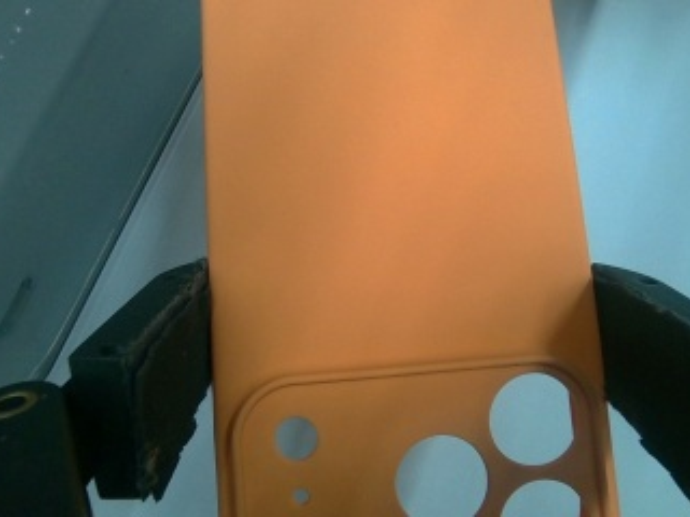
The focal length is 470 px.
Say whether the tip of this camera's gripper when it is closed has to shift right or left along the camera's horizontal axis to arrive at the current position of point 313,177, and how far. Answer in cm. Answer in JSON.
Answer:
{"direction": "left", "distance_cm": 2.0}

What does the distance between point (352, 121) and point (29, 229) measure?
122mm

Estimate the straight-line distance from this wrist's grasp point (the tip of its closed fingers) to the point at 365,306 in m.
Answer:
0.03

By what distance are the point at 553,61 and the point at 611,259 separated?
0.313ft

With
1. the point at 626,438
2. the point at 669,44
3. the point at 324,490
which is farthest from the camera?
the point at 669,44

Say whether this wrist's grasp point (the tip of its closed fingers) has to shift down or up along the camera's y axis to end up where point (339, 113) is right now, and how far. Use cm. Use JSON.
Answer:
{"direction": "up", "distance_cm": 3.4}

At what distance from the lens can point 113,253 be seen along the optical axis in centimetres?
15.3

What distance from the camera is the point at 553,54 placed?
0.300 ft

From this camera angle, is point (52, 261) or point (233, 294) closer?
point (233, 294)

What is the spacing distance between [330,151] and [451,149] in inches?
0.91

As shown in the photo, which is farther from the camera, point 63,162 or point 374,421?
point 63,162

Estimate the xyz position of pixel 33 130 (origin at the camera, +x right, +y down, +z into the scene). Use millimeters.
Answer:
(-105, -43, 159)

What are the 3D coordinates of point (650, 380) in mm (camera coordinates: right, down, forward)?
(51, 20, 75)

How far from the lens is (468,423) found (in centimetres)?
8.2

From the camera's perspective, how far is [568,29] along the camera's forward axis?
0.17 meters

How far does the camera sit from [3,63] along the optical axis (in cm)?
16.2

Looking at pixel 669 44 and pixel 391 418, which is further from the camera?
pixel 669 44

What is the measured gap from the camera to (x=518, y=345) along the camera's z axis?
0.276 ft

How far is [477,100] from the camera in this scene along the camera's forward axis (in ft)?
0.29

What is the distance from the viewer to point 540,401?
15.1 cm

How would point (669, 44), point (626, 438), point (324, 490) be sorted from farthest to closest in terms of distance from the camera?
point (669, 44) → point (626, 438) → point (324, 490)

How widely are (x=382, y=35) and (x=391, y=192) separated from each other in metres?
0.03

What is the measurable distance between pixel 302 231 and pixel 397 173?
0.02m

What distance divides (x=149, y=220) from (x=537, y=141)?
12.2 centimetres

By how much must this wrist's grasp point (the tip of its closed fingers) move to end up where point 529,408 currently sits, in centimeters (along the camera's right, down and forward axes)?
(4.7, 4.3, 3.9)

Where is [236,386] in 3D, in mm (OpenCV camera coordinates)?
(-19, 23, 83)

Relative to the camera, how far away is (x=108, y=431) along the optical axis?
64mm
